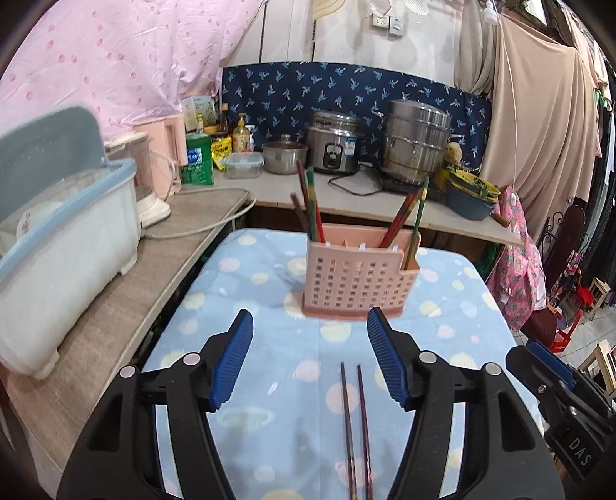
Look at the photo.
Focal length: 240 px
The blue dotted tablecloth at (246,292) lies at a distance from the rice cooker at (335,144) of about 69.1 cm.
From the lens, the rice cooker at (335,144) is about 86.1 cm away.
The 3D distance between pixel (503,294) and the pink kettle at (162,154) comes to 137.8 cm.
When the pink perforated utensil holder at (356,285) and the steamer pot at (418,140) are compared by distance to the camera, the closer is the pink perforated utensil holder.
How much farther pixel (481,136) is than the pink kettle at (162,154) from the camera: 34.8 cm.
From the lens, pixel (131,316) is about 27.1 cm away.
